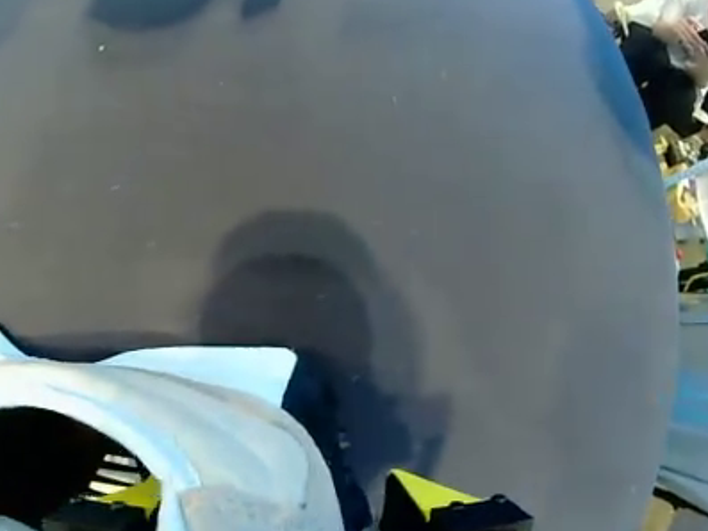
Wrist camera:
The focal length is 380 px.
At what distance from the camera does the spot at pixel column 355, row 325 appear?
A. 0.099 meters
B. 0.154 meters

B

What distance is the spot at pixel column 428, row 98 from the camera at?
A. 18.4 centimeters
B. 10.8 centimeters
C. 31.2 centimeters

A

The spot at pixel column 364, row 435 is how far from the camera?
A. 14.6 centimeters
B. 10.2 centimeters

A

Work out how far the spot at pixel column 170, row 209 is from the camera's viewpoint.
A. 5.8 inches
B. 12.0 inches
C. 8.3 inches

A

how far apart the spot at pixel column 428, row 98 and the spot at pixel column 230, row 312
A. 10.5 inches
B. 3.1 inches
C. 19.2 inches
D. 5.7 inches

D

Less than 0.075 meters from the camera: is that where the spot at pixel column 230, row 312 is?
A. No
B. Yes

A

